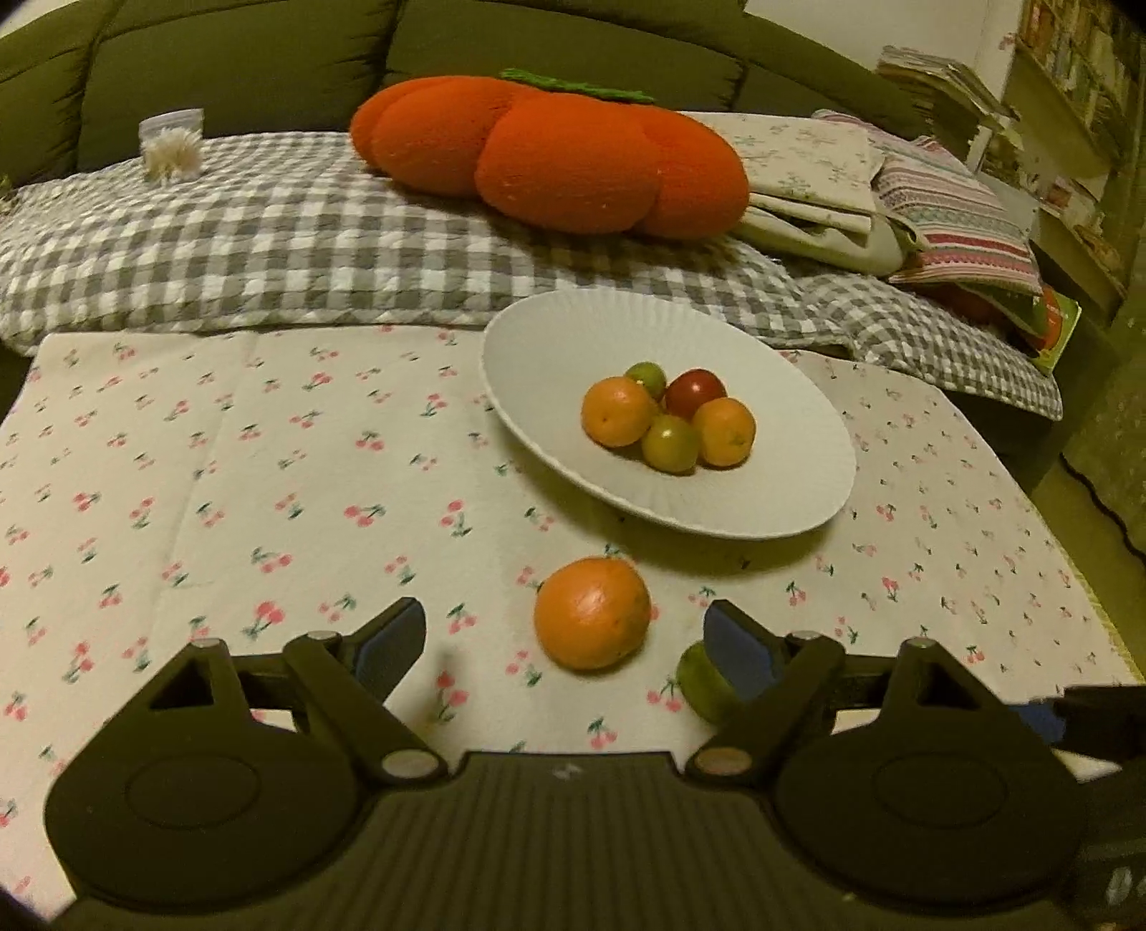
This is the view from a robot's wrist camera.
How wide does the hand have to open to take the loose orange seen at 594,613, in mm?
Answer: 41 mm
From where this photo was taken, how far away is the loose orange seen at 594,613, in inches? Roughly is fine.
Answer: 7 in
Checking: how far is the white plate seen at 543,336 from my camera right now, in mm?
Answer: 296 mm
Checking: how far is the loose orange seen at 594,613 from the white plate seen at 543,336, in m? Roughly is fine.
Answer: 0.18 m
